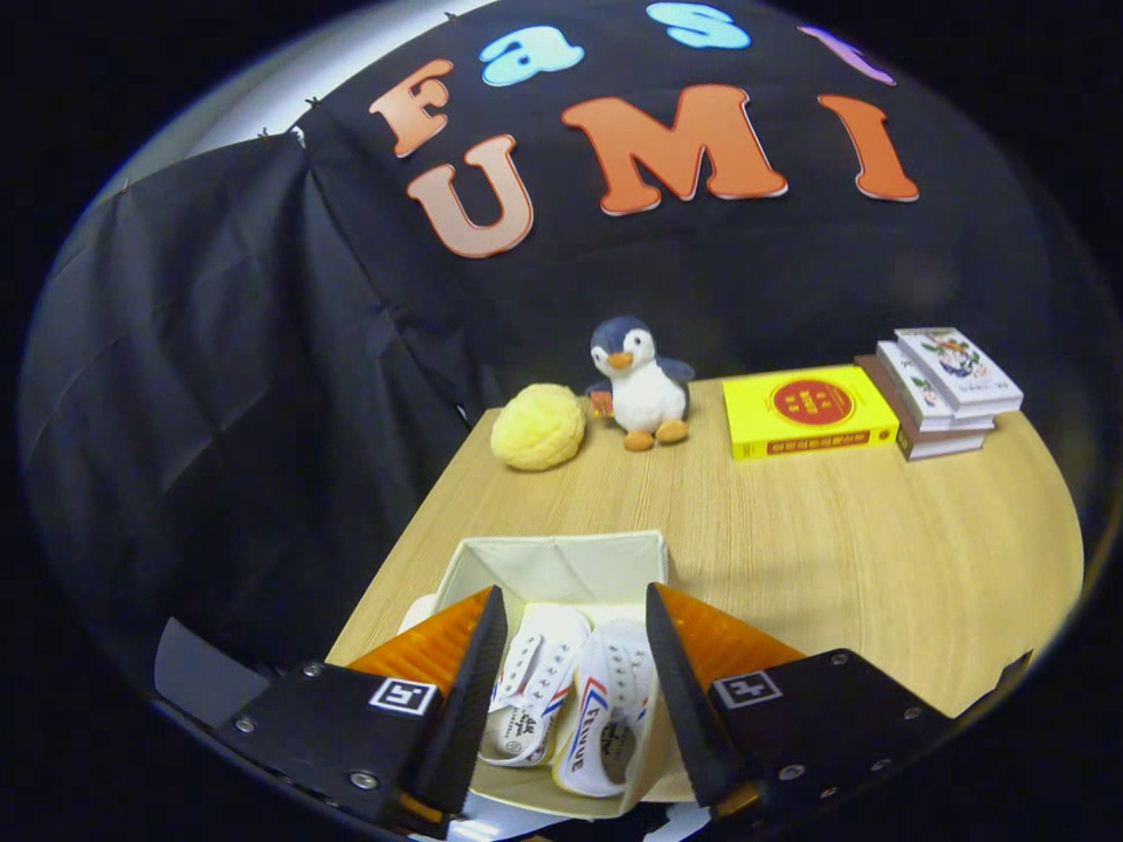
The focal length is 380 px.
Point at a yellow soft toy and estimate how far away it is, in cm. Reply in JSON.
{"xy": [539, 422], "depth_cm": 61.1}
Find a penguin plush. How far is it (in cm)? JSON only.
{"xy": [648, 378], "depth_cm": 58.5}
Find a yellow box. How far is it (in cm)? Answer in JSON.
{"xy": [805, 411], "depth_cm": 50.9}
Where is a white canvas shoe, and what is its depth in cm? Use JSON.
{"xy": [529, 694], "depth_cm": 27.3}
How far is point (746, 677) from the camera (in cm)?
6.6
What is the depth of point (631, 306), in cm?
76.9
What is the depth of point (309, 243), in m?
0.748
